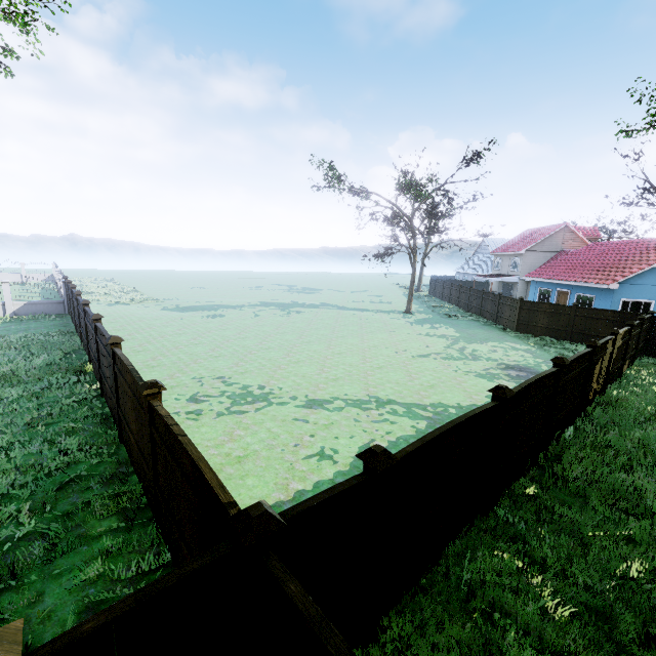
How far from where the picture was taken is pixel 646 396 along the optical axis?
40.2ft

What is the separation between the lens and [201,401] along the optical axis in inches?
400

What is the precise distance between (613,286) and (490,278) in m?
18.3

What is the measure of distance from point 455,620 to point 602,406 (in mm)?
9436

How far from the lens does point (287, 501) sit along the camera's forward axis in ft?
20.1

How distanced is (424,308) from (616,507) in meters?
28.9

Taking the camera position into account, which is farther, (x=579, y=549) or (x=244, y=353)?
(x=244, y=353)

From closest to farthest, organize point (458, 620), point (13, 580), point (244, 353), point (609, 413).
point (458, 620), point (13, 580), point (609, 413), point (244, 353)

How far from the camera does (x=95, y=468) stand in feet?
22.4

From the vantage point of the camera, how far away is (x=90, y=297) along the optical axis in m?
30.9

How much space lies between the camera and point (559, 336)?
2080 centimetres

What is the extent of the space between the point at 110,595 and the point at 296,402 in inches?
255

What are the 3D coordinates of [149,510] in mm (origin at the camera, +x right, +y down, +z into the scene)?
(-3150, 3223, 5777)

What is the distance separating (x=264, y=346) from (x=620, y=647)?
47.9 ft

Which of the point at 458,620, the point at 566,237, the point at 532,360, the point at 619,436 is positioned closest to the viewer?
the point at 458,620

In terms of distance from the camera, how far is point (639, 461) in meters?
7.54

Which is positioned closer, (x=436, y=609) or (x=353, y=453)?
(x=436, y=609)

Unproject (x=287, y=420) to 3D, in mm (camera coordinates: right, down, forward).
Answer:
(-1135, 2601, 9195)

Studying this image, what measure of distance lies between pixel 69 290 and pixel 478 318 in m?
30.1

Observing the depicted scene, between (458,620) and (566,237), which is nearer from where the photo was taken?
(458,620)

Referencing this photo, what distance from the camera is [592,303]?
73.4ft

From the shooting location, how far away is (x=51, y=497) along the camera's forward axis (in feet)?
19.0

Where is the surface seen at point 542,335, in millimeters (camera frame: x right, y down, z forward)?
(14066, 504, 21484)
